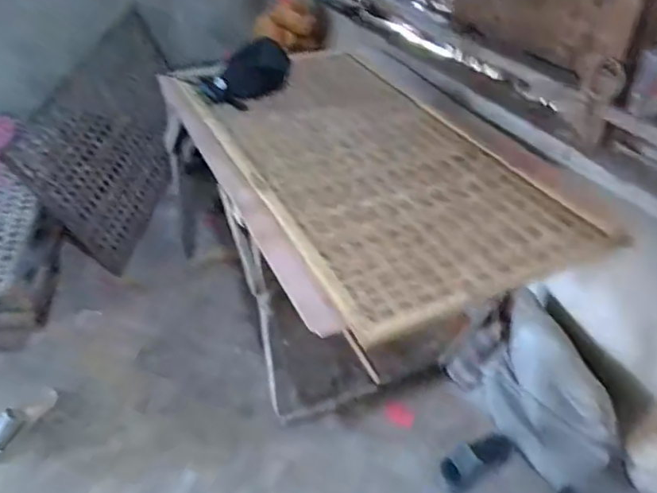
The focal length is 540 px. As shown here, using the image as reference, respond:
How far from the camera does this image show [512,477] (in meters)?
1.41

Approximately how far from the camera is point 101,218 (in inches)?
84.74

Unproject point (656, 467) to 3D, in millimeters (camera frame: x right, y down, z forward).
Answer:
(831, 558, 1359)

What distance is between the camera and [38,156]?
6.218ft

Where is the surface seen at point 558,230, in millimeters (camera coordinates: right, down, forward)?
(478, -34, 1119)

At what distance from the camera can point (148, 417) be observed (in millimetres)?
1549

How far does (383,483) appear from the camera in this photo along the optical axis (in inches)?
55.49

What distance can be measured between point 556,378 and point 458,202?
2.229 feet

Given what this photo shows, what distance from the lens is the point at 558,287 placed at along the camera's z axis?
145.8cm

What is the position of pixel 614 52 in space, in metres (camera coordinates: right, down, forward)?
(0.665, -0.450, 1.251)

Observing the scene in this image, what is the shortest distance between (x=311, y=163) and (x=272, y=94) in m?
0.49

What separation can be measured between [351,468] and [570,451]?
0.61 meters

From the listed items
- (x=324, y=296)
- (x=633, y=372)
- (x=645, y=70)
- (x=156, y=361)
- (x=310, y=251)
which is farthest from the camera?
(x=156, y=361)

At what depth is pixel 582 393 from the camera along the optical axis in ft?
4.81

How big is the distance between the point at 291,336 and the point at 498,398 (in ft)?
2.31

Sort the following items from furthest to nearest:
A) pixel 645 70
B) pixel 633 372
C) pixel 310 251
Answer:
pixel 633 372, pixel 645 70, pixel 310 251

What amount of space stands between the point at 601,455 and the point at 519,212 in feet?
2.50

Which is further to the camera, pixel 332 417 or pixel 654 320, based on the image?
pixel 332 417

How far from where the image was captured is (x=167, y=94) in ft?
5.42

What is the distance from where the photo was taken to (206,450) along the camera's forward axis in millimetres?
1490

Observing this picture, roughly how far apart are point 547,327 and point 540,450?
0.36 metres

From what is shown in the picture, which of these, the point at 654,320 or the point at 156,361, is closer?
the point at 654,320

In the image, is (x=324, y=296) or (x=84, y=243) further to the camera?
(x=84, y=243)
